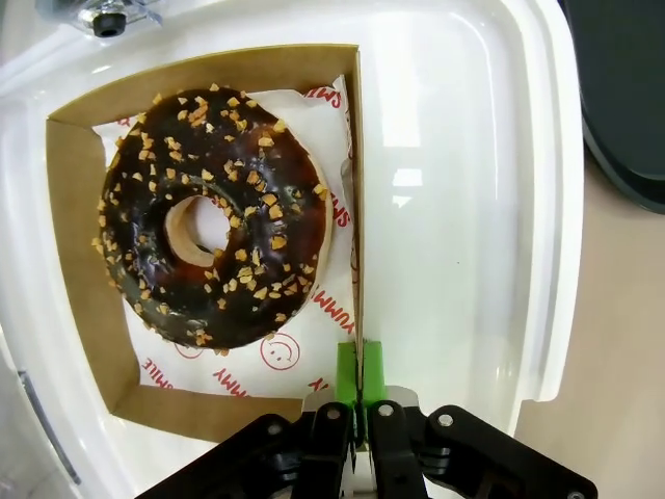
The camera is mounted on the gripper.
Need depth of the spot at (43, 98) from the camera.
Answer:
Estimated at 14.8 cm.
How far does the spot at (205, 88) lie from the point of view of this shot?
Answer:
The camera is 11.3 cm from the spot at (205, 88).
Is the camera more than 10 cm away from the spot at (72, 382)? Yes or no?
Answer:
yes
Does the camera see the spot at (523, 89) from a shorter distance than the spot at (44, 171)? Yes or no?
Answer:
yes
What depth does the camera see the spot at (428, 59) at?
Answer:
Maybe 12.2 cm.
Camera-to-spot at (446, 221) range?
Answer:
13.8 cm.
